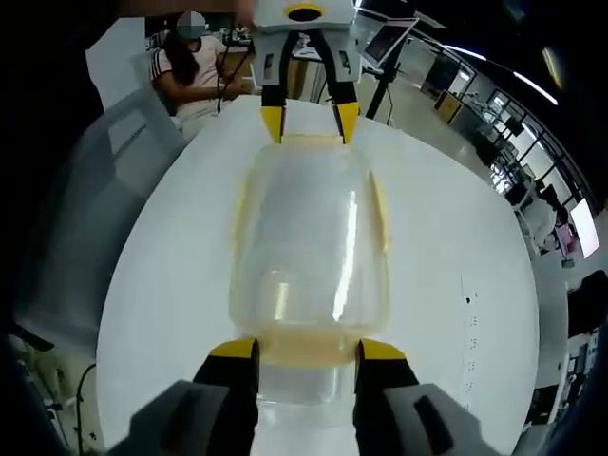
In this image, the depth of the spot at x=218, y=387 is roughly 6 cm.
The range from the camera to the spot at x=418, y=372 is 21 cm.
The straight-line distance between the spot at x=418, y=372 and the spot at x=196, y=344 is 29 cm.
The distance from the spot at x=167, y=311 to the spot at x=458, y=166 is 84 cm.
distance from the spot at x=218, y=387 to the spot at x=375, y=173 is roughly 40 cm
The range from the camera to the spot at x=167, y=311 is 19 cm.
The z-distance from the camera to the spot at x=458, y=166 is 51 cm.
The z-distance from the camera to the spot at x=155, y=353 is 16 cm.
